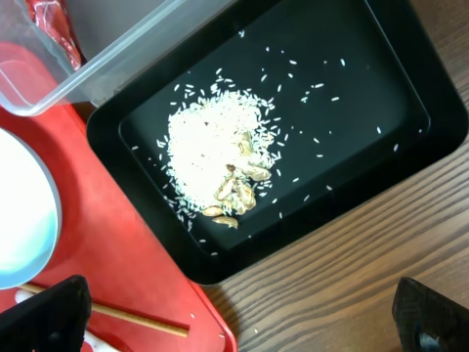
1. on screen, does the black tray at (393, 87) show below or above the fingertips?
Above.
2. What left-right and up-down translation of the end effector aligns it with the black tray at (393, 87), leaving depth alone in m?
Right: 0.130 m; up: 0.027 m.
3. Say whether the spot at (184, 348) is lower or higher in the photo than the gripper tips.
Lower.
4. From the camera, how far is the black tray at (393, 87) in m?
About 0.273 m.
